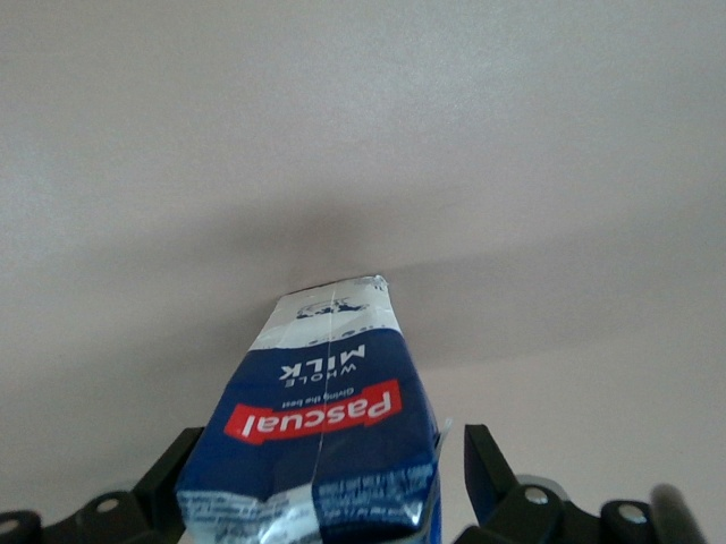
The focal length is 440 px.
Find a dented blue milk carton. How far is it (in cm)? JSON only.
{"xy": [315, 450], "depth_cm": 11.6}
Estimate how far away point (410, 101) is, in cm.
26.4
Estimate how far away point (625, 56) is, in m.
0.260
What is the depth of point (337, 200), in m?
0.279
